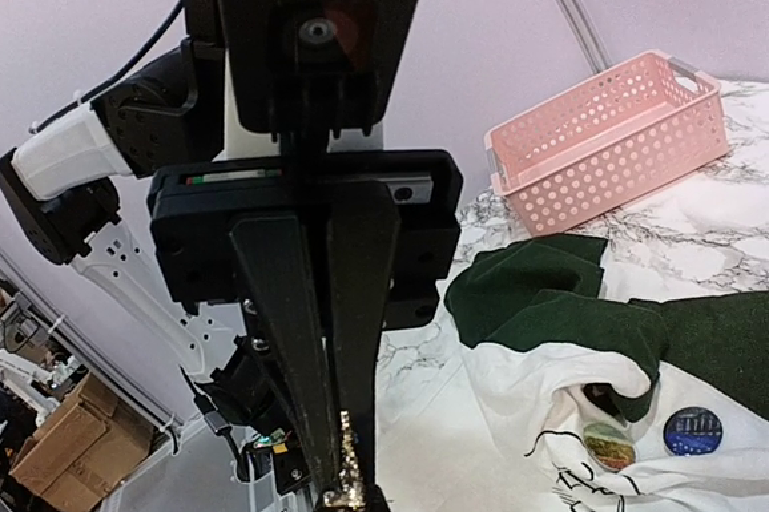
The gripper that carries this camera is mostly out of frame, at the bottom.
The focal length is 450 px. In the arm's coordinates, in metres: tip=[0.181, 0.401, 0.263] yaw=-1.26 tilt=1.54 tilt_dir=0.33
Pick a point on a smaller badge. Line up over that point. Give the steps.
Smaller badge: pixel (611, 447)
Going straight down, the gripper lands at: (350, 503)
Gap right in the image ≈ 0.064 m
Gap up in the image ≈ 0.110 m
Image right, in the arm's axes = (cos(yaw), sin(yaw)) = (cos(-1.26), sin(-1.26)) = (0.306, -0.952)
Image up, in the arm's axes = (-sin(yaw), cos(yaw)) = (0.952, 0.306)
Move = gap right * image right + gap up * image up = 0.064 * (0.306, -0.952) + 0.110 * (0.952, 0.306) = (0.124, -0.027) m
New position = tip + move = (0.181, 0.401) + (0.124, -0.027) = (0.305, 0.374) m
Length of the move = sqrt(0.124^2 + (-0.027)^2) = 0.127 m
Lined up to begin with (within 0.02 m)? 0.127 >= 0.02, so no
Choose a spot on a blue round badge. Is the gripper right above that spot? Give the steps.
Blue round badge: pixel (693, 430)
Going straight down, the gripper lands at: (350, 503)
Gap right in the image ≈ 0.120 m
Gap up in the image ≈ 0.094 m
Image right, in the arm's axes = (cos(yaw), sin(yaw)) = (cos(-1.26), sin(-1.26)) = (0.306, -0.952)
Image up, in the arm's axes = (-sin(yaw), cos(yaw)) = (0.952, 0.306)
Move = gap right * image right + gap up * image up = 0.120 * (0.306, -0.952) + 0.094 * (0.952, 0.306) = (0.126, -0.085) m
New position = tip + move = (0.181, 0.401) + (0.126, -0.085) = (0.307, 0.316) m
Length of the move = sqrt(0.126^2 + (-0.085)^2) = 0.152 m
Lined up (within 0.02 m)? 0.152 >= 0.02, so no
